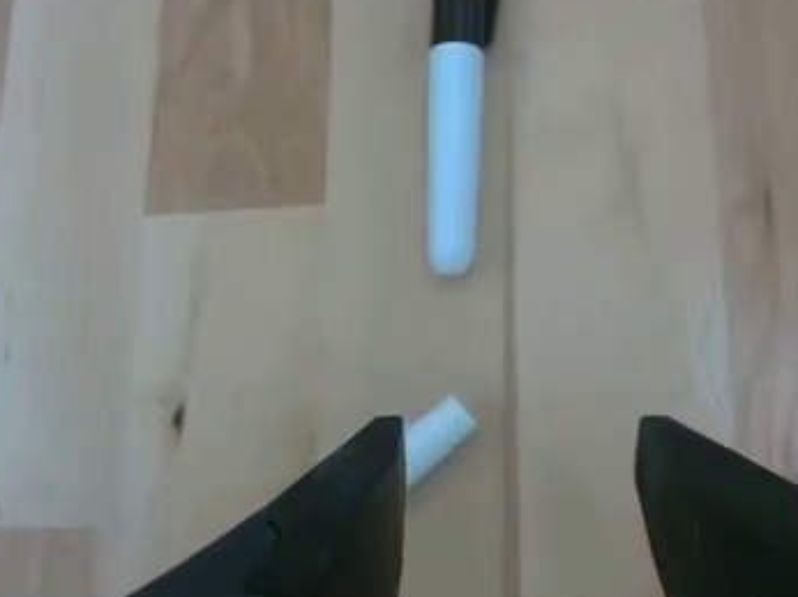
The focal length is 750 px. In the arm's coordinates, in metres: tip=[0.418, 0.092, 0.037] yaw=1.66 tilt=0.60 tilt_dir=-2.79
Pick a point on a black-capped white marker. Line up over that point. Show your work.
Black-capped white marker: at (457, 81)
Going straight down, the gripper lands at: (540, 450)
Gap right in the picture ~ -0.015 m
Gap up in the picture ~ 0.079 m
Picture right, in the arm's axes = (cos(yaw), sin(yaw)) = (cos(1.66), sin(1.66)) = (-0.089, 0.996)
Picture up, in the arm's axes = (-sin(yaw), cos(yaw)) = (-0.996, -0.089)
Move = gap right * picture right + gap up * picture up = -0.015 * (-0.089, 0.996) + 0.079 * (-0.996, -0.089) = (-0.077, -0.022) m
New position = tip + move = (0.418, 0.092) + (-0.077, -0.022) = (0.341, 0.070) m
Length of the move = sqrt((-0.077)**2 + (-0.022)**2) = 0.080 m
Lined up to begin with (within 0.02 m)? 0.080 >= 0.02, so no
